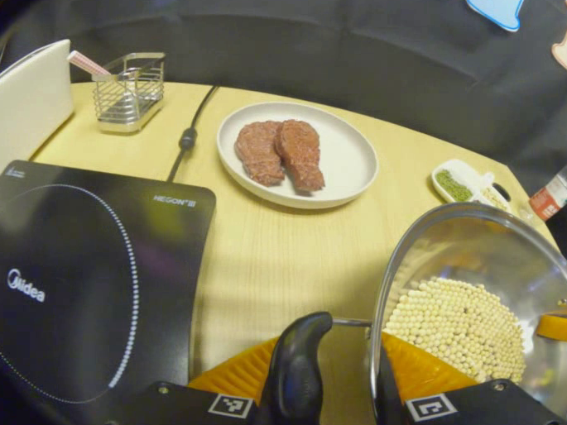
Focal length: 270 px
- What is the distance between the camera and the point at (262, 155)? I need it in inches. Roughly is fine. Reply in plain English.
- The camera is separated from the point at (262, 155) by 13 inches.
- From where this photo was taken, how far away is the point at (174, 76)? I need it in inches. Roughly is fine. Reply in plain English.
- The photo places the point at (174, 76) at a depth of 18 inches.
- the steel pot at (483, 256) or the white plate at (350, 156) nearer to camera
Reply in plain English.
- In the comparison between the steel pot at (483, 256) and the white plate at (350, 156), the closer to the camera is the steel pot.
- quick q: the point at (307, 159) under 5.7 inches from the cam? True or false?
- false
- Between the point at (337, 241) and the point at (319, 111), which is further from where the shot was taken? Reply in plain English.
- Between the point at (319, 111) and the point at (337, 241), the more distant from the lens is the point at (319, 111).
